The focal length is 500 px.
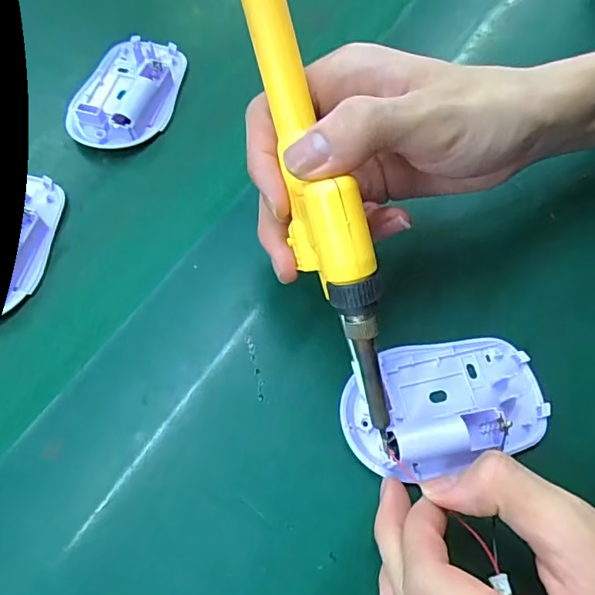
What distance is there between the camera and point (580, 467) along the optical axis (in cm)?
23.0

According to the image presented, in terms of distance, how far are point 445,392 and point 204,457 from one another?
4.65 inches

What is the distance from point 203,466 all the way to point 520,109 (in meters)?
0.196

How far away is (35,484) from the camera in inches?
8.52

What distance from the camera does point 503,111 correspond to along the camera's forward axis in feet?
0.599

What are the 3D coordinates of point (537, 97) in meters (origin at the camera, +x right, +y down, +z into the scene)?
(0.093, -0.077, 0.192)

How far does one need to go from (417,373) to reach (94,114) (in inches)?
9.24

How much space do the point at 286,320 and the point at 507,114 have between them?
0.135 metres

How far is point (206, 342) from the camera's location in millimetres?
248

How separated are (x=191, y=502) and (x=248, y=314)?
91 mm

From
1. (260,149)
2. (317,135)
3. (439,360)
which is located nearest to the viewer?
(317,135)

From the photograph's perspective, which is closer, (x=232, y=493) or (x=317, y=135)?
(x=317, y=135)

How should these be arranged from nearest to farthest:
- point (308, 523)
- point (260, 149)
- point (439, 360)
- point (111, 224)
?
point (260, 149)
point (308, 523)
point (439, 360)
point (111, 224)

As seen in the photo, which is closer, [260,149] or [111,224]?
[260,149]

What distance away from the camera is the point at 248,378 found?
24.2 centimetres

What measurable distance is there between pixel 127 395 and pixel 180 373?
2.6 cm

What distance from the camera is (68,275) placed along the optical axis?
0.265 meters

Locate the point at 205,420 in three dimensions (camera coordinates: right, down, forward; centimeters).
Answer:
(-4.3, 5.7, 23.3)

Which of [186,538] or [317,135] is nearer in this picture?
[317,135]

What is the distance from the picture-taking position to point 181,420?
231 mm

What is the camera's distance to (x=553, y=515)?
177 mm

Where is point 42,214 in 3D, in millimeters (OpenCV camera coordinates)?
(-142, -47, 279)

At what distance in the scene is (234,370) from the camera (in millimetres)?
243
